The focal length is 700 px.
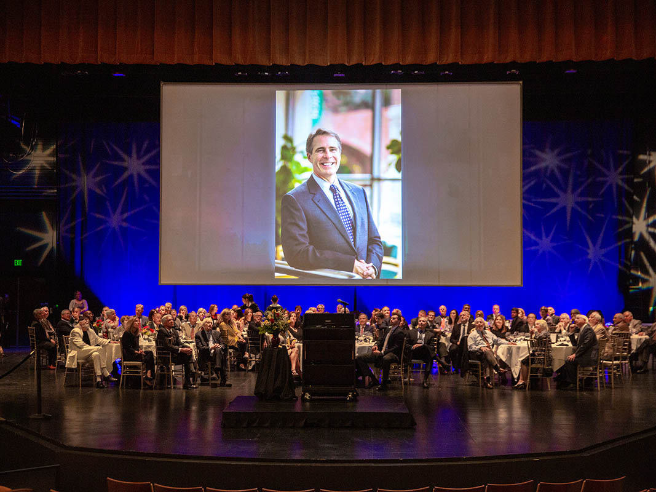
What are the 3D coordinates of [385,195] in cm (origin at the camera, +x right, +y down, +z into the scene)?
(93, -81, 1134)

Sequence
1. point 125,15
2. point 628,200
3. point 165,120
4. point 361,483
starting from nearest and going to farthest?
point 361,483, point 125,15, point 165,120, point 628,200

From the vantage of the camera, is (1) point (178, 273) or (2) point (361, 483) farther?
(1) point (178, 273)

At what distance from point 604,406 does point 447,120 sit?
481 cm

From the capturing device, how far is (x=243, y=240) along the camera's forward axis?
11.1 meters

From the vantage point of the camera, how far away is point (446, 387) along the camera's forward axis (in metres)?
11.0

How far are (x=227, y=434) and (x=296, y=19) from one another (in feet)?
18.1

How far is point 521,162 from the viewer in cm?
1066

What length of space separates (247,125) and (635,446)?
284 inches

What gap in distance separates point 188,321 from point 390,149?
5.11 meters

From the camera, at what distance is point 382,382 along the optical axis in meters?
10.6

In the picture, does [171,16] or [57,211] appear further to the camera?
[57,211]

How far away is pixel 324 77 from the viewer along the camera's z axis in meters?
13.6

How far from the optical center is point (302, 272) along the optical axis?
1118 cm

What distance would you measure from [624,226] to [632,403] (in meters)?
8.10

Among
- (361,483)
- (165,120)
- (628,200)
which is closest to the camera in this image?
(361,483)

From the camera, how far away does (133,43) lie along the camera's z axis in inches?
373

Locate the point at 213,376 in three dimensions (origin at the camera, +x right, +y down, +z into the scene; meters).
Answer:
(-1.94, 2.21, 11.84)

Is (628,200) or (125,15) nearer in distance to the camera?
(125,15)

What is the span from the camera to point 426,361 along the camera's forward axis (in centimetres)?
1102

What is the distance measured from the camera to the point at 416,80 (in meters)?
14.0

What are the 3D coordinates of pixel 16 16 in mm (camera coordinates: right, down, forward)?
(-4142, -3057, 9359)

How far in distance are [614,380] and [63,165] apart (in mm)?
13075
